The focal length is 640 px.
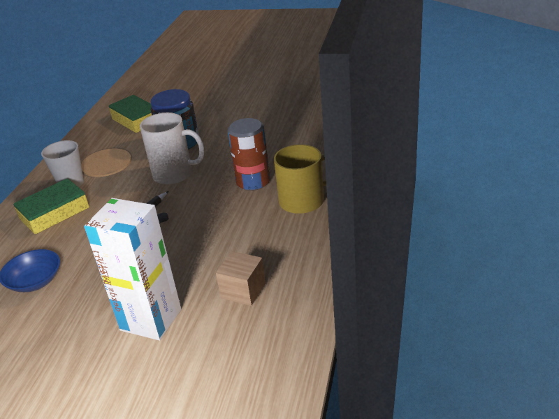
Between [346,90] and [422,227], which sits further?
[422,227]

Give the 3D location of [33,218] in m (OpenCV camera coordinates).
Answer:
(-0.435, 0.017, 1.132)

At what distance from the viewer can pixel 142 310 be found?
884 millimetres

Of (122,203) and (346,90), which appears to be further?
(122,203)

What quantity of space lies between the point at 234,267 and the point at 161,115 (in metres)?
0.427

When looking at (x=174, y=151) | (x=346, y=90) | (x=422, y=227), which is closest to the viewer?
(x=346, y=90)

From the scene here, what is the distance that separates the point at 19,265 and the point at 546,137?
200.5 cm

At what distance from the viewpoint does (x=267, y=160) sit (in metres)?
1.183

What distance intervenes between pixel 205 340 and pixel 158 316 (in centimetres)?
7.4

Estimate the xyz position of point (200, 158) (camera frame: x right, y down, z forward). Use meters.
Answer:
(-0.152, -0.099, 1.232)

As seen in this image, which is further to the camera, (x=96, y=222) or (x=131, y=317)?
(x=131, y=317)

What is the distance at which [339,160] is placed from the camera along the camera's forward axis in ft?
1.525

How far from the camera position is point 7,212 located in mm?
1214

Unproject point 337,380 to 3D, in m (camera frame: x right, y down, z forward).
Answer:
(0.143, 0.427, 1.590)

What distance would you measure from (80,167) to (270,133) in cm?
39.6

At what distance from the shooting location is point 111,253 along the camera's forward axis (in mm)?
833

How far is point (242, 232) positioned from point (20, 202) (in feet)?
1.379

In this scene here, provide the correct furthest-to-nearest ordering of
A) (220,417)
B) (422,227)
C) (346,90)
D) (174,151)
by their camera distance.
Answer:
1. (422,227)
2. (174,151)
3. (220,417)
4. (346,90)

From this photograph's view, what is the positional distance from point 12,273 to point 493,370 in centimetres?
113.6

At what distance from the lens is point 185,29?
1.923m

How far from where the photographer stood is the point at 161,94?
132.0 centimetres

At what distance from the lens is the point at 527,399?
1.496 metres

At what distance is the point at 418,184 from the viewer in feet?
7.349
